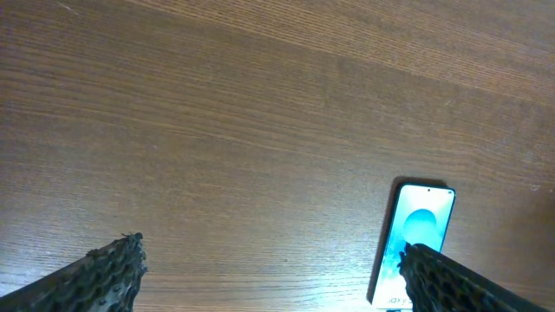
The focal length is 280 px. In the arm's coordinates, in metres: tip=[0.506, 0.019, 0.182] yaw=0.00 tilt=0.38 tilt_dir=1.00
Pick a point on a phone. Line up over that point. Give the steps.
Phone: at (425, 202)
Where the gripper would land: (236, 164)
Offset right in the picture ≈ 0.213 m
Offset up in the picture ≈ -0.048 m
Picture right, in the arm's axes = (cos(yaw), sin(yaw)) = (cos(0.00), sin(0.00)) = (1.000, 0.000)
Picture up, in the arm's axes = (-sin(yaw), cos(yaw)) = (0.000, 1.000)
Move = offset right × picture right + offset up × picture up = 0.213 × (1.000, 0.000) + (-0.048) × (0.000, 1.000) = (0.213, -0.048) m
New position = tip + move = (0.506, 0.019) + (0.213, -0.048) = (0.719, -0.029) m
Distance to move = √(0.213² + (-0.048)²) = 0.218 m
Already lined up (within 0.02 m)? 0.218 ≥ 0.02, so no
